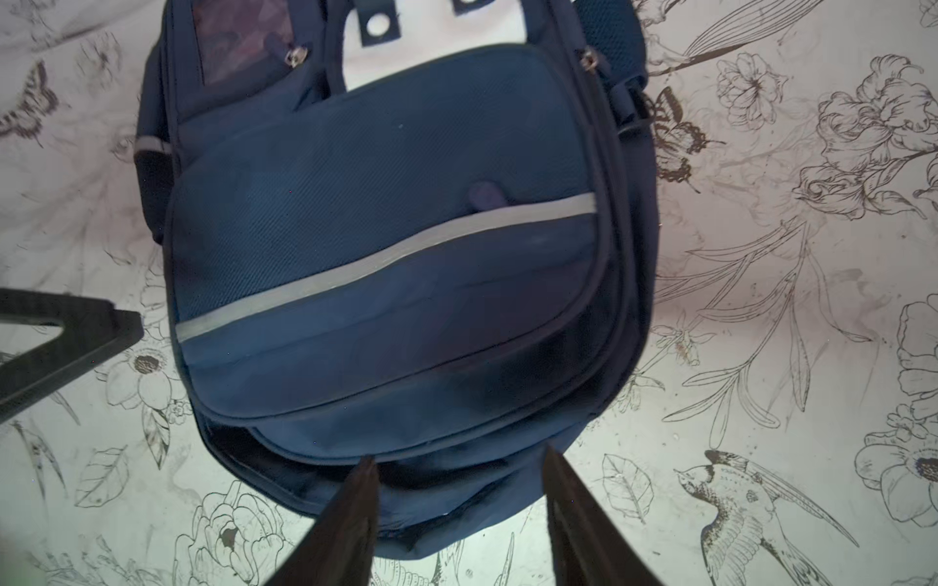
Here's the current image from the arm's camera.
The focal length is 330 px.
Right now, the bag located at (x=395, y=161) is 0.15 meters from the gripper tips.
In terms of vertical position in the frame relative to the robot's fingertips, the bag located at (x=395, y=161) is further up.
